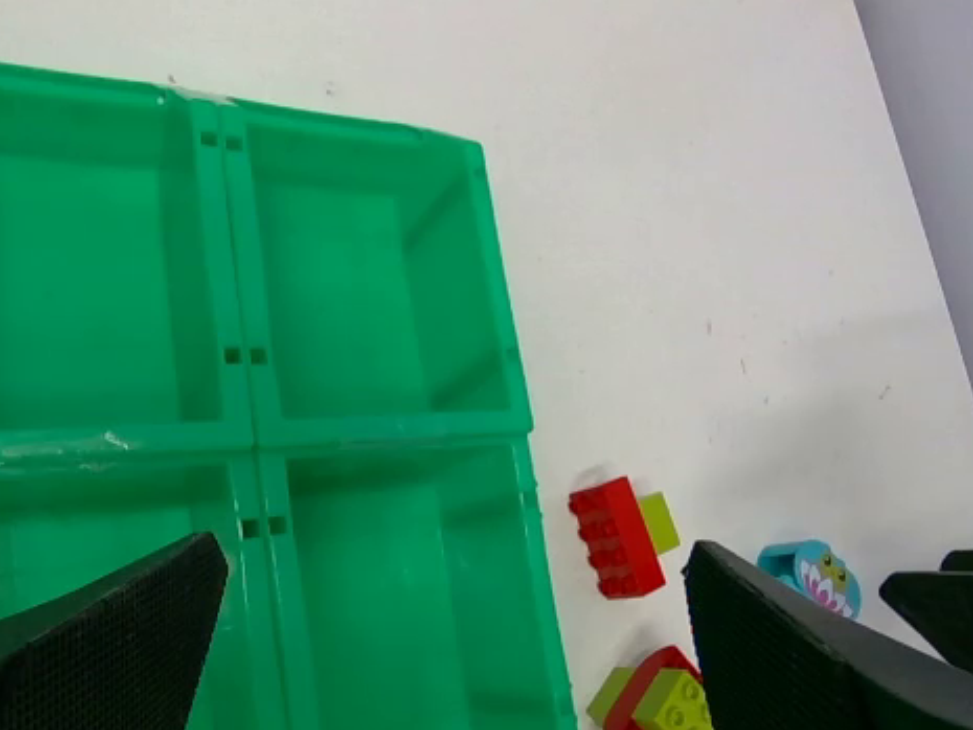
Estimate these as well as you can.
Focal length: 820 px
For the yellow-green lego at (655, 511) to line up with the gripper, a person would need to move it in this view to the left.
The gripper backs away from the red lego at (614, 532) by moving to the left.
